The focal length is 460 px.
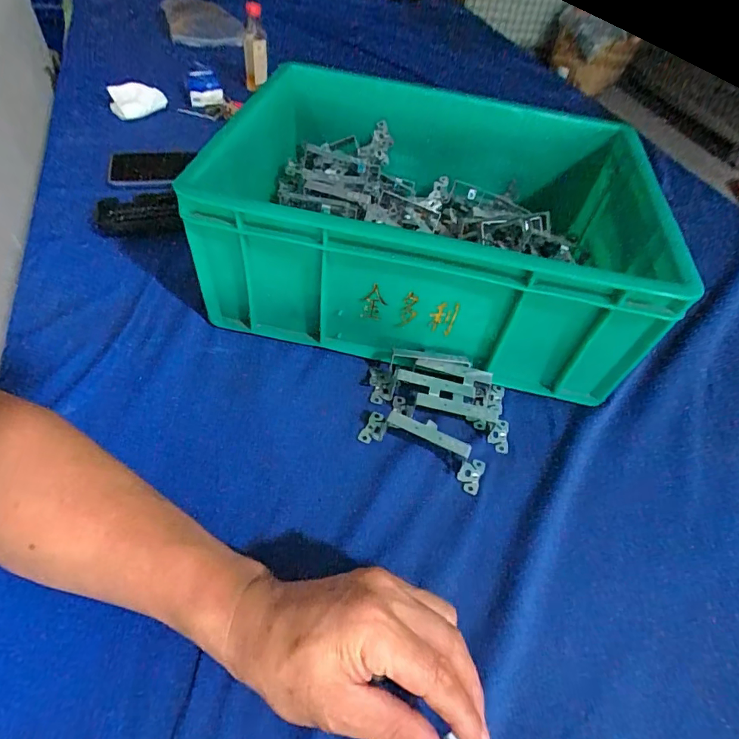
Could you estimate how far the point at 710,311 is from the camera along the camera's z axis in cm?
54.4

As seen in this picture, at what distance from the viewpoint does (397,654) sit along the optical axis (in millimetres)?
222

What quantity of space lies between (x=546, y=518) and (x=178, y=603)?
0.270 metres

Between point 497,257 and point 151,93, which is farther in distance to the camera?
point 151,93

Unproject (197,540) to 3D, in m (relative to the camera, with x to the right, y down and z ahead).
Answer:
(-0.104, 0.104, 0.281)

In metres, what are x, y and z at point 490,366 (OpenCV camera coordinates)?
(0.113, -0.002, 0.430)

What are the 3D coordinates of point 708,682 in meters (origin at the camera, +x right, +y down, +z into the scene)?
(0.219, 0.202, 0.299)

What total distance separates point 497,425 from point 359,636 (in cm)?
23.7

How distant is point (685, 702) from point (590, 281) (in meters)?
0.281

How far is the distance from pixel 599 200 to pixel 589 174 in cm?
4.2

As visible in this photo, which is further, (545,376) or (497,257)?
(545,376)

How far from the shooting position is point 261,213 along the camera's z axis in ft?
1.113

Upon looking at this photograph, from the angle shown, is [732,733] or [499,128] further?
[499,128]

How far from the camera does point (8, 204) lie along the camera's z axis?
0.991m

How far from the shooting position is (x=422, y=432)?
1.221ft

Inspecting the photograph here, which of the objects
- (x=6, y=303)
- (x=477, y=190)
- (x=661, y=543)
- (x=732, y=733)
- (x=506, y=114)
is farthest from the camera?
(x=6, y=303)

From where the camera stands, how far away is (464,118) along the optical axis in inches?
20.88

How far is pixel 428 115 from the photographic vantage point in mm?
539

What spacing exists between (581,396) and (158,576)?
37.2 cm

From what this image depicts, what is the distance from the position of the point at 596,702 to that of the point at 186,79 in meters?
0.946

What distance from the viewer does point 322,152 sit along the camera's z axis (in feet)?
1.680

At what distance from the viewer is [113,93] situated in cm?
67.1

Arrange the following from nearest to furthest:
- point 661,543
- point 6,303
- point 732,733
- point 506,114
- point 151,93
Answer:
1. point 732,733
2. point 661,543
3. point 506,114
4. point 151,93
5. point 6,303
